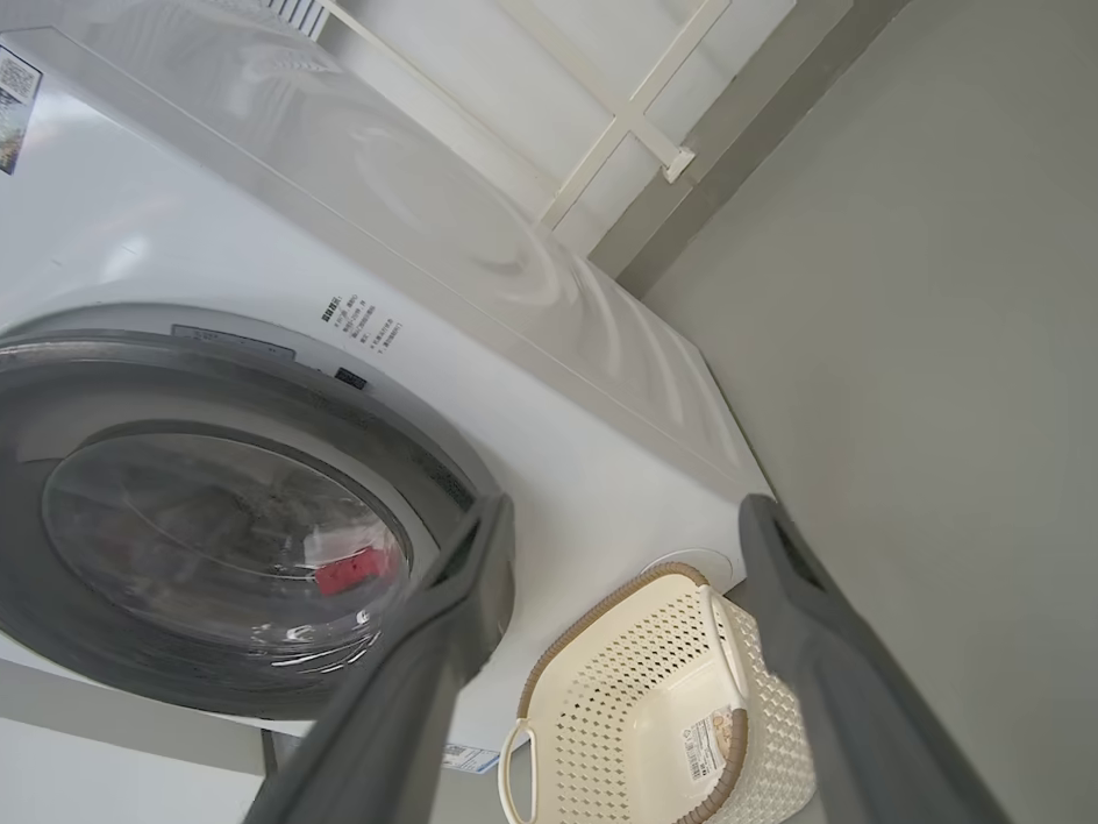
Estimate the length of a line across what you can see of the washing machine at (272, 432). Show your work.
Real span ≈ 65.4 cm
Endpoints: (203, 709), (361, 82)
Span in pixels = √((361 - 203)² + (709 - 82)²) = 647 px
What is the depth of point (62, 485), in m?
0.429
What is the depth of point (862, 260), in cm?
70.8
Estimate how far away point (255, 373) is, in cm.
34.8
